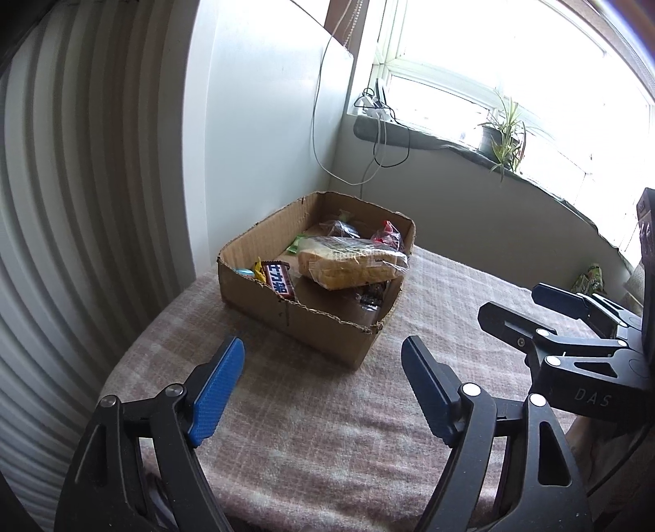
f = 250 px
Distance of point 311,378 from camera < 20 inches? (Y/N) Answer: Y.
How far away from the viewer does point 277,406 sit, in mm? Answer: 182 millimetres or so.
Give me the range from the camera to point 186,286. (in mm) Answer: Somewhere near 299 millimetres.
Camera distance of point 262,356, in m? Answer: It's 0.22 metres away.
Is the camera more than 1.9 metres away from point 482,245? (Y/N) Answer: N.
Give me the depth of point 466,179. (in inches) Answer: That's 26 inches.
